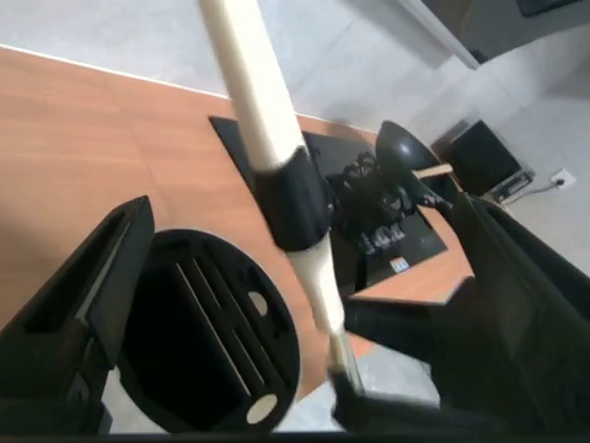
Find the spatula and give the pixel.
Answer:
(250, 85)

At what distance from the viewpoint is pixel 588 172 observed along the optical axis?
1754mm

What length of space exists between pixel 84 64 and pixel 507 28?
96.6cm

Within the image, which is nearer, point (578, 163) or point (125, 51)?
point (125, 51)

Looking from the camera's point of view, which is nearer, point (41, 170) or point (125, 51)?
point (41, 170)

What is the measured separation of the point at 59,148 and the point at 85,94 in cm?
13.1

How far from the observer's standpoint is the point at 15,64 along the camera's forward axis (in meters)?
0.514

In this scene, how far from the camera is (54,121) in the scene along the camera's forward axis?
504 millimetres

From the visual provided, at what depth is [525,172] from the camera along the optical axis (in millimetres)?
1713

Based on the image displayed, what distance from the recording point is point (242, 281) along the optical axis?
27.5 centimetres

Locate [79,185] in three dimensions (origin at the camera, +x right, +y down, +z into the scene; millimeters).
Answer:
(-263, -44, 475)

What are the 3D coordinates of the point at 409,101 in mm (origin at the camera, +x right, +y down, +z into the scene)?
(369, -386, 1308)

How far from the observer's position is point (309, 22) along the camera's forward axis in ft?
2.449

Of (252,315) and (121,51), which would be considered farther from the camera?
(121,51)

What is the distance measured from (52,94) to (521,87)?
173.4cm

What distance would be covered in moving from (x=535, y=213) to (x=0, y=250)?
6.785ft

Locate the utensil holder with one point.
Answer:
[251, 266]

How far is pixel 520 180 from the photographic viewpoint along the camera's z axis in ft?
5.720

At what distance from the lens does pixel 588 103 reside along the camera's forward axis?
67.94 inches
